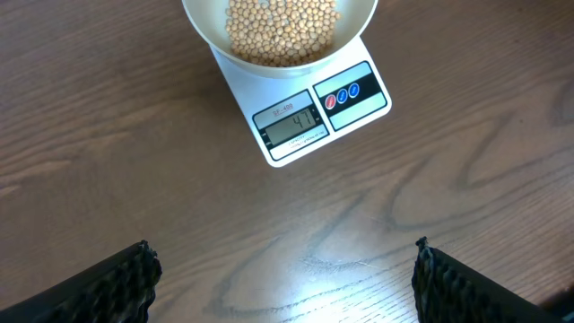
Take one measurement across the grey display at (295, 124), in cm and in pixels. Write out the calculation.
Real size ≈ 5.2 cm
Edges: (269, 137), (312, 116)
Apparent size = √((312 − 269)² + (137 − 116)²) = 48 px
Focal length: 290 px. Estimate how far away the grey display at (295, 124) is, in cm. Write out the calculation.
Depth = focal length × real size ÷ apparent size = 290 × 5.2 ÷ 48 = 31.4 cm
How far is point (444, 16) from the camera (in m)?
0.346
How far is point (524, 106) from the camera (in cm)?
33.7
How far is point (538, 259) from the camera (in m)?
0.320
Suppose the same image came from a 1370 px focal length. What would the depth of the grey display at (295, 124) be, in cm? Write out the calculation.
Depth = focal length × real size ÷ apparent size = 1370 × 5.2 ÷ 48 = 148.4 cm
